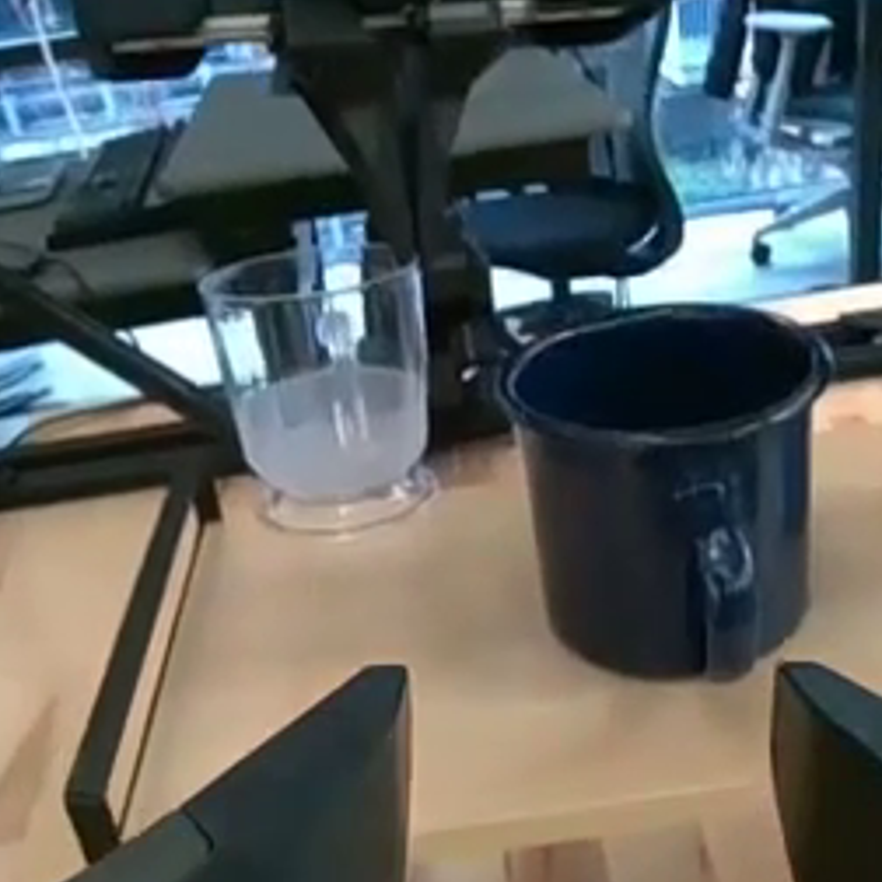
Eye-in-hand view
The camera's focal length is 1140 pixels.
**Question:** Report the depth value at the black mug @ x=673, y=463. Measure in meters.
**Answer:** about 0.311 m

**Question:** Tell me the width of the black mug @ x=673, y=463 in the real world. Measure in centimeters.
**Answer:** about 8.4 cm

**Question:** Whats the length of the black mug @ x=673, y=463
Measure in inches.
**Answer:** about 5.0 in

